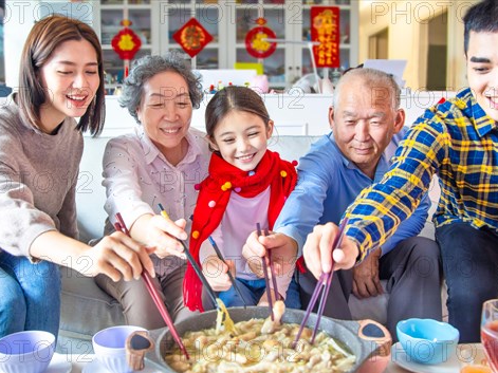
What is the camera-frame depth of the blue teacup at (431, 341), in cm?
99.9
